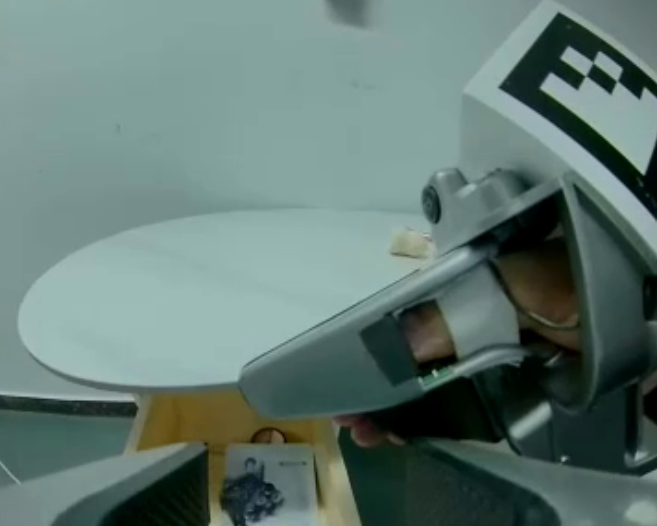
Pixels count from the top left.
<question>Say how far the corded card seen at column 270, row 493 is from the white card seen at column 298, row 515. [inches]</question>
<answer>1.6 inches</answer>
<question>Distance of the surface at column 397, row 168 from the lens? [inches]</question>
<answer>29.2 inches</answer>
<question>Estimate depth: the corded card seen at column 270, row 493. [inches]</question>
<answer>9.8 inches</answer>
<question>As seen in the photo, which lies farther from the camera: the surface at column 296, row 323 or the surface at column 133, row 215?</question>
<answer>The surface at column 133, row 215</answer>
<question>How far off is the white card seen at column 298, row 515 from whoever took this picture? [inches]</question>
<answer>9.1 inches</answer>
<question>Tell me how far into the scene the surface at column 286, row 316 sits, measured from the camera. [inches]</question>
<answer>9.0 inches</answer>
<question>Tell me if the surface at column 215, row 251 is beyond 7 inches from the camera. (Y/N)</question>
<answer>Y</answer>
